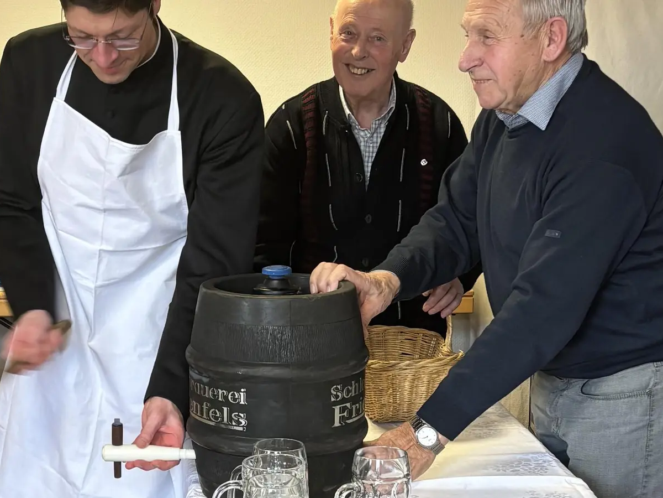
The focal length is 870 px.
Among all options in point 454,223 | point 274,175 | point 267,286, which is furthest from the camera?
point 274,175

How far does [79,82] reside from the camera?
167cm

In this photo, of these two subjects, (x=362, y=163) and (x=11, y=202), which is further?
(x=362, y=163)

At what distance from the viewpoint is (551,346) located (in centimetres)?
136

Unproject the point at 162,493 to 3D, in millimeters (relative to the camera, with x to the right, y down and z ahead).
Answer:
(-309, 448, 1591)

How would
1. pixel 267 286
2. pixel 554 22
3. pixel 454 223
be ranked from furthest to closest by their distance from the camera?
pixel 454 223
pixel 554 22
pixel 267 286

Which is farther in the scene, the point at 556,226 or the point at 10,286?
the point at 10,286

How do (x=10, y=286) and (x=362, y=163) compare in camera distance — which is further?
(x=362, y=163)

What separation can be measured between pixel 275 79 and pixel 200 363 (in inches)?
116

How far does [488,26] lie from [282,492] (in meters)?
0.89

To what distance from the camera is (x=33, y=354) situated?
1535mm

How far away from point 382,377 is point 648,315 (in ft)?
1.55

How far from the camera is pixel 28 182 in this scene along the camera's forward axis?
1.71 meters

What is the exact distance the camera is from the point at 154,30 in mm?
1633

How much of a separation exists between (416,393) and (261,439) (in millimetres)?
485

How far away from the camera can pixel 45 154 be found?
1.67 m

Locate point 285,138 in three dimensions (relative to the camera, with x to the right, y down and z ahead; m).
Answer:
(-0.12, -0.30, 2.37)

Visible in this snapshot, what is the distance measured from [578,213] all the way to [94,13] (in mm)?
854

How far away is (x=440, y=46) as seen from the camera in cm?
405

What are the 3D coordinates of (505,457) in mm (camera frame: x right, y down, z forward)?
(288, 344, 1456)

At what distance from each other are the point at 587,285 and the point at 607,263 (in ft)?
0.17

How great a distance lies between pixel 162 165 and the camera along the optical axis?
1.66 metres

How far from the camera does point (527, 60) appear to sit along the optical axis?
4.97ft
